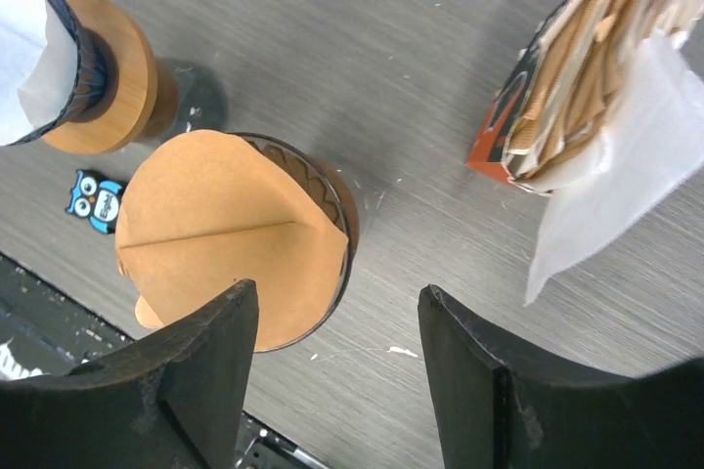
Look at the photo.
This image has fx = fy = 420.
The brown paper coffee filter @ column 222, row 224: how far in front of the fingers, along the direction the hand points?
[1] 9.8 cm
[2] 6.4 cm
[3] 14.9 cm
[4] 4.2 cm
[4] 4.2 cm
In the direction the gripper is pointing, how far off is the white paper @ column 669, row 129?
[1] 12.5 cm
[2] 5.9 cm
[2] 5.9 cm
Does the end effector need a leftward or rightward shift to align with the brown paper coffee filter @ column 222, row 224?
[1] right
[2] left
[2] left
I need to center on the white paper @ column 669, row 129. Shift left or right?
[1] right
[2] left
[1] right
